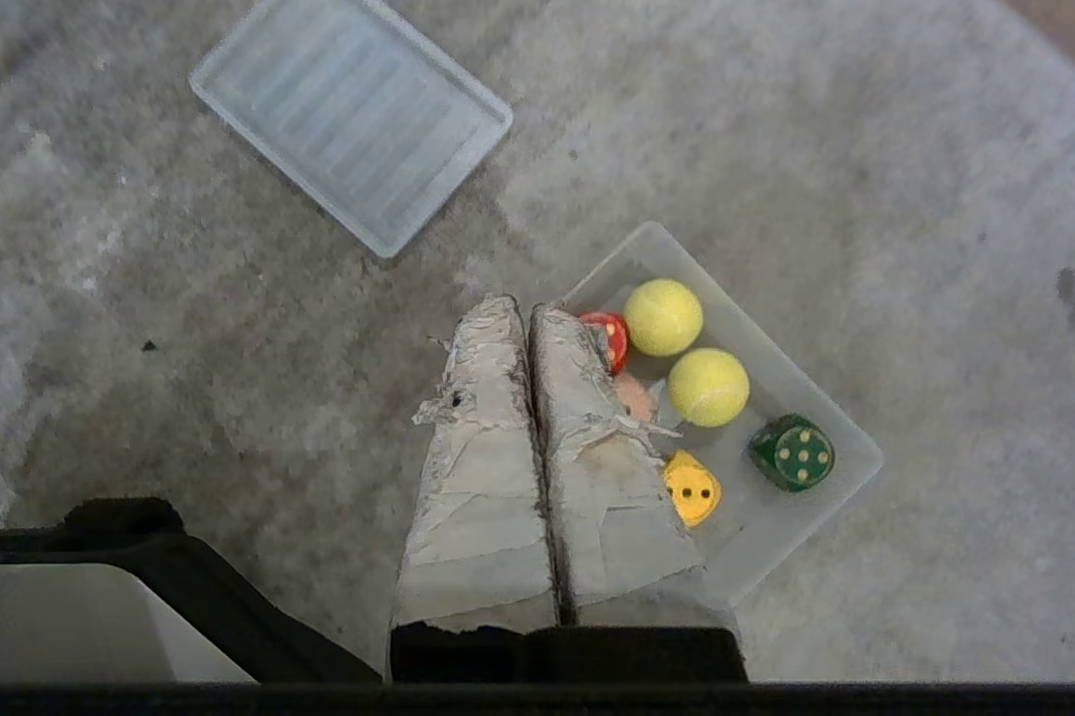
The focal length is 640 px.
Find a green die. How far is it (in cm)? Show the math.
Position in the image: (791, 450)
Edges: (767, 477), (817, 427)
Apparent span = sqrt((817 - 767)^2 + (477 - 427)^2) = 71 px
Real span ≈ 5.6 cm
Depth = focal length * real span / apparent span = 640 * 5.6 / 71 = 50.5 cm
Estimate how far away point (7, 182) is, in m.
0.627
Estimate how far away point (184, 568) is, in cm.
37.3
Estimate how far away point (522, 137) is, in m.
0.594
